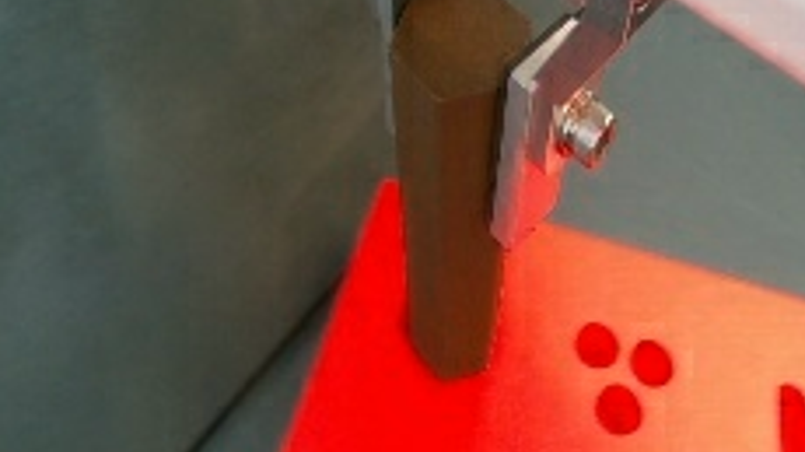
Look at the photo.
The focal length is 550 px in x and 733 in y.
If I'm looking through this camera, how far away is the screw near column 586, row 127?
Roughly 11 cm.

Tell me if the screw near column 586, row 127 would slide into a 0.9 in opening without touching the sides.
Yes

